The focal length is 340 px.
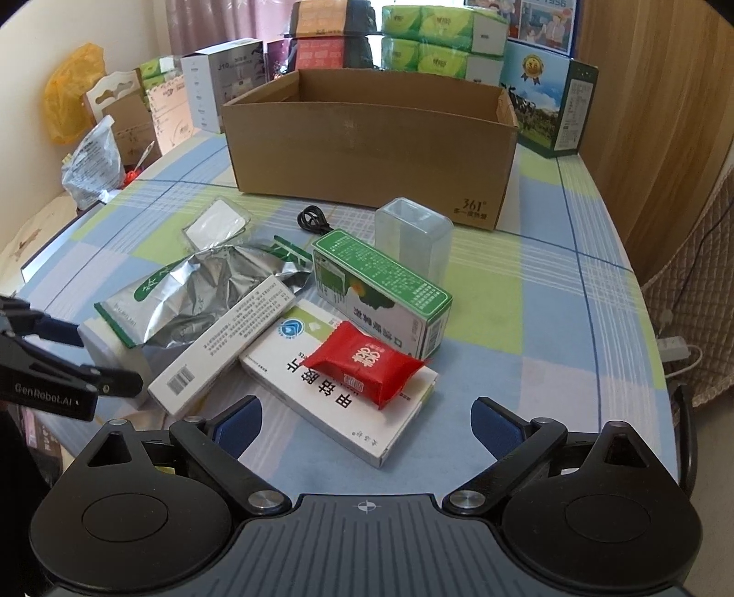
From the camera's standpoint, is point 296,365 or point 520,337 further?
point 520,337

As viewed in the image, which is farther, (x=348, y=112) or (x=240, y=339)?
(x=348, y=112)

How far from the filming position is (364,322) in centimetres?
27.1

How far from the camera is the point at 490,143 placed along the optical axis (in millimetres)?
289

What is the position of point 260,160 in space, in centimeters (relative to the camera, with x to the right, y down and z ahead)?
(-13.1, -19.4, 37.7)

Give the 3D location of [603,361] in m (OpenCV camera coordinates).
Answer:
(0.214, 0.039, 0.255)

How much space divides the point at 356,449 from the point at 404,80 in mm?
503

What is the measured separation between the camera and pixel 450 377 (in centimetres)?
25.0

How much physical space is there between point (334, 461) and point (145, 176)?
1.939 ft

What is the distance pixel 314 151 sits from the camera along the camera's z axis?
35.2cm

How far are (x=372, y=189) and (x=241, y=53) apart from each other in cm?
47.1

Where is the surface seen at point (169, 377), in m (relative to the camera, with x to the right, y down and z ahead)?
(-0.129, 0.039, 0.195)

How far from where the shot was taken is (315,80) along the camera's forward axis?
1.507 ft

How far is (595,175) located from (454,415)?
77.4 cm

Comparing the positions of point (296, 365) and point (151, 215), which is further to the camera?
point (151, 215)

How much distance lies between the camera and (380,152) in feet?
1.093

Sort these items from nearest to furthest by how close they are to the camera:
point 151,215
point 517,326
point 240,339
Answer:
point 240,339, point 517,326, point 151,215

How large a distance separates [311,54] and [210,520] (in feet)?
2.455

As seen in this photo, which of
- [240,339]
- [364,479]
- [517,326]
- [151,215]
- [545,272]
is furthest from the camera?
[151,215]

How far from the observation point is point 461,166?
12.56 inches

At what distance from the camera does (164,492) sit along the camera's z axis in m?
0.052

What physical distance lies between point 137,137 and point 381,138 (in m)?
1.219

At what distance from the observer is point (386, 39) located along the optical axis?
1.791ft
